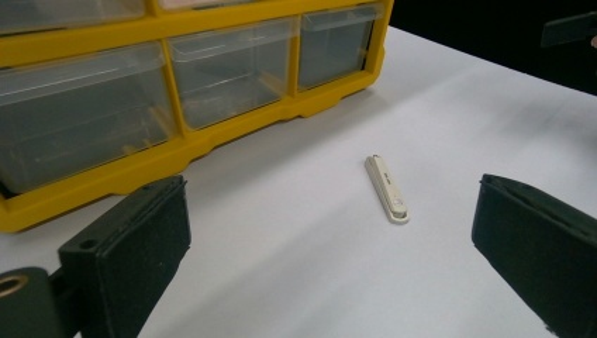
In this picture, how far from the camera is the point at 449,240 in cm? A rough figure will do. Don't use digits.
Twenty-three centimetres
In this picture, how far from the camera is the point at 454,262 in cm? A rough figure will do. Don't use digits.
Twenty-two centimetres
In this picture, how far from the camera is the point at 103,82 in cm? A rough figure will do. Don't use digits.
Twenty centimetres
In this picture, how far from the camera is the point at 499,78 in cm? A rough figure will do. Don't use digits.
Forty-six centimetres
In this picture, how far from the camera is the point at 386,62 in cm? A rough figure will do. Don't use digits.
Forty-seven centimetres
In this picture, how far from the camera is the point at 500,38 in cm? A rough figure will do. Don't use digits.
Eighty-one centimetres
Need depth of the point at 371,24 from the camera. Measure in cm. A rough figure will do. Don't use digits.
Thirty-five centimetres
